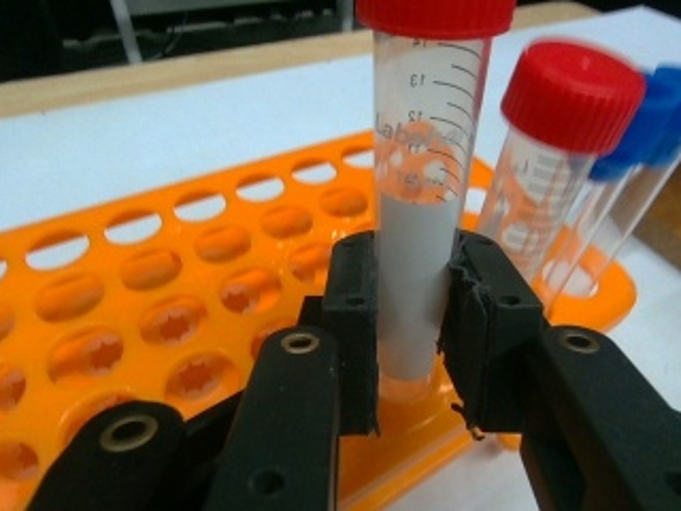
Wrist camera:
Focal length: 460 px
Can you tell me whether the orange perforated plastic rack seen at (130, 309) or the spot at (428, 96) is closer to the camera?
spot at (428, 96)
